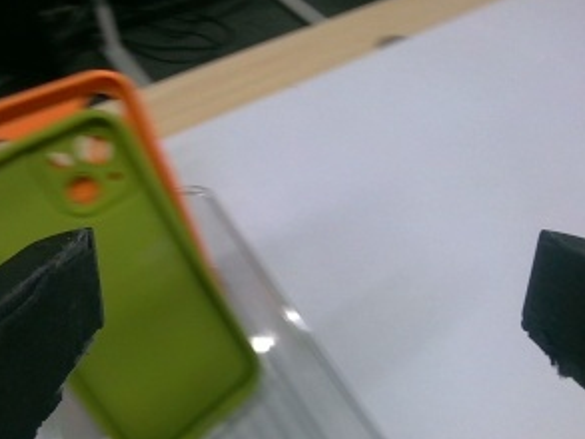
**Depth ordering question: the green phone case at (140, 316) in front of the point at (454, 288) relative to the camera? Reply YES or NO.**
YES

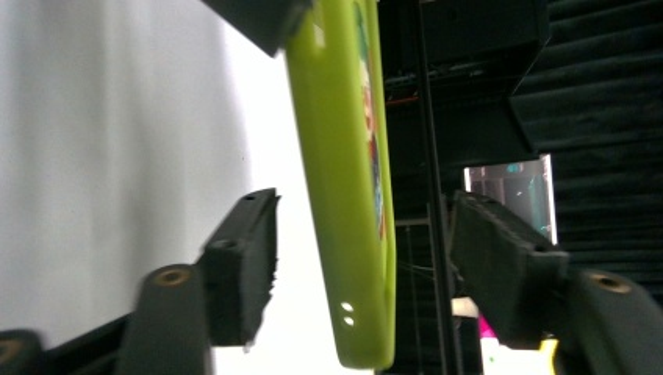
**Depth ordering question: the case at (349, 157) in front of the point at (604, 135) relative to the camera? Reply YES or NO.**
YES

